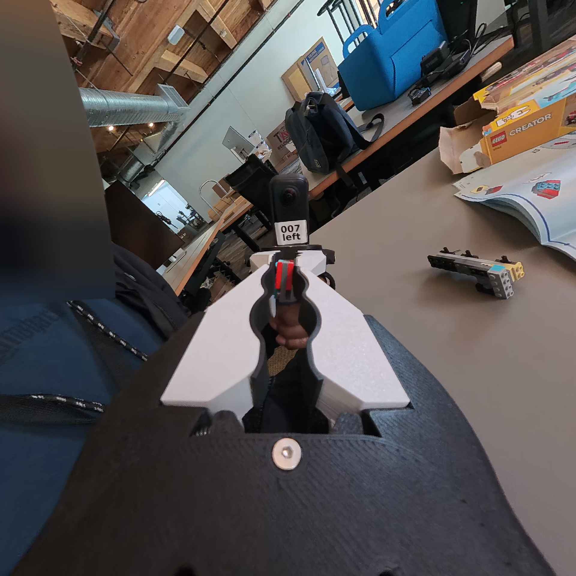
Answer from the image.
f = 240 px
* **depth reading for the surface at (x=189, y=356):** 7.6 cm
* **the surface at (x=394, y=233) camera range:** 38.7 cm
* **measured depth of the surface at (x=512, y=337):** 19.5 cm
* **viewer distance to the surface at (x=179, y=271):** 175.2 cm
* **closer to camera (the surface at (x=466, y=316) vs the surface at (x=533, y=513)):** The surface at (x=533, y=513)
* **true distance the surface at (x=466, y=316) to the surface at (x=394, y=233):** 19.5 cm
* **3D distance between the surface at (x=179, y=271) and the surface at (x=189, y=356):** 184.3 cm
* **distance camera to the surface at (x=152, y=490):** 4.5 cm
